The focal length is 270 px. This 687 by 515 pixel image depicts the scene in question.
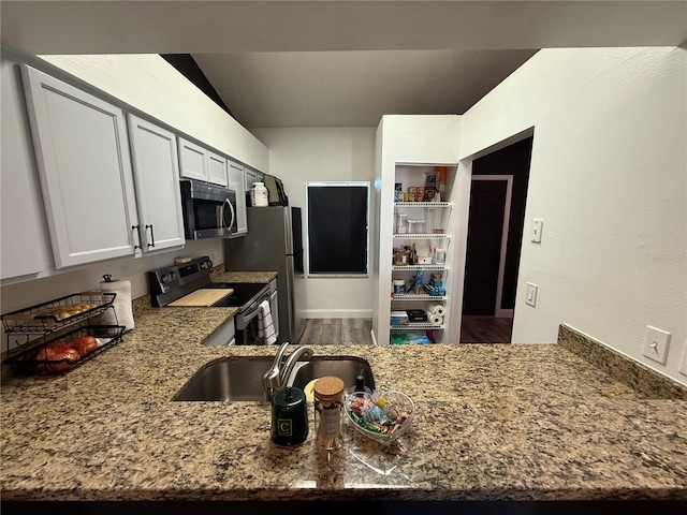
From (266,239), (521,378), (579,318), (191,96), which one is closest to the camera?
(521,378)

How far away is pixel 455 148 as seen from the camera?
8.38 ft

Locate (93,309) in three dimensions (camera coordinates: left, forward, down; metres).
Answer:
(1.16, 1.25, 0.24)

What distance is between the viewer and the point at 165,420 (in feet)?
2.50

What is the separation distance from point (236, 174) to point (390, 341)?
2.40 metres

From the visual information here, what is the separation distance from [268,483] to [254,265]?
8.79ft

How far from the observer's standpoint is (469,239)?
4.15 m

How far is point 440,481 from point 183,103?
229 centimetres

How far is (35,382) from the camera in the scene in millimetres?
1021

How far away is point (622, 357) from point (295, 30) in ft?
5.51

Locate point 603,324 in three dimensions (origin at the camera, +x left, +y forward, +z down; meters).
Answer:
(-1.09, 1.12, 0.28)

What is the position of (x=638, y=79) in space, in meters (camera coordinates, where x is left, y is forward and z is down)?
(-1.08, 0.98, -0.65)

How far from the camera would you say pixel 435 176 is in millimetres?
2799

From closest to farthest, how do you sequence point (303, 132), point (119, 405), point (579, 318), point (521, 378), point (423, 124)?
point (119, 405)
point (521, 378)
point (579, 318)
point (423, 124)
point (303, 132)

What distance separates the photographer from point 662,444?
690 millimetres

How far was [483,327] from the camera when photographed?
12.8ft

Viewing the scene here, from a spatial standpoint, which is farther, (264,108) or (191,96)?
(264,108)

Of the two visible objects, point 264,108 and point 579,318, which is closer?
point 579,318

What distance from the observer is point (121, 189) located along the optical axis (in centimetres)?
130

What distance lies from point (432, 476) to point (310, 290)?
365cm

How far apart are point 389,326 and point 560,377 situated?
6.12 feet

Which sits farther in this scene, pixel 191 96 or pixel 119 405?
pixel 191 96

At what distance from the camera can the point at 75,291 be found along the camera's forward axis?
1414mm
